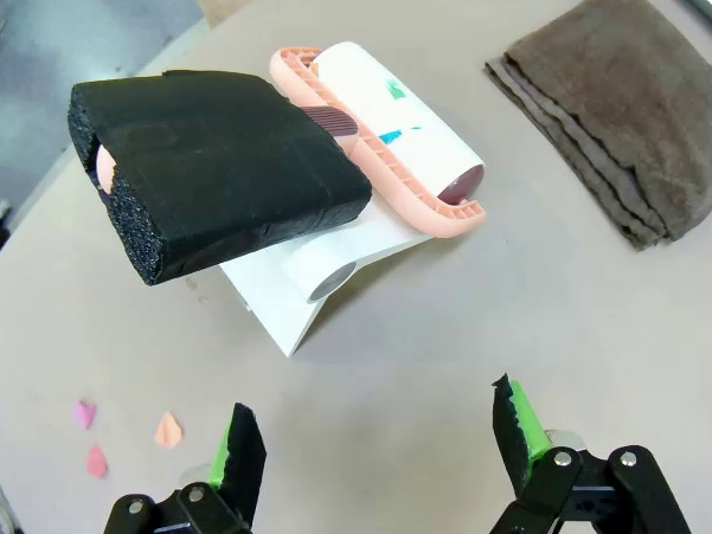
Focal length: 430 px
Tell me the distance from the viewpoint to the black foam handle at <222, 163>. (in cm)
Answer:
About 11.9 cm
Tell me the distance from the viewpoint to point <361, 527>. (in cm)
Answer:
About 22.0 cm
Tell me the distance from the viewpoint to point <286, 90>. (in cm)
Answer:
About 19.6 cm
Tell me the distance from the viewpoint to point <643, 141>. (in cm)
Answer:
About 22.3 cm
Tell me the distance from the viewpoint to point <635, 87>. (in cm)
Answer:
About 23.2 cm
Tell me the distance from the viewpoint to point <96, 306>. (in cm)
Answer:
About 26.9 cm
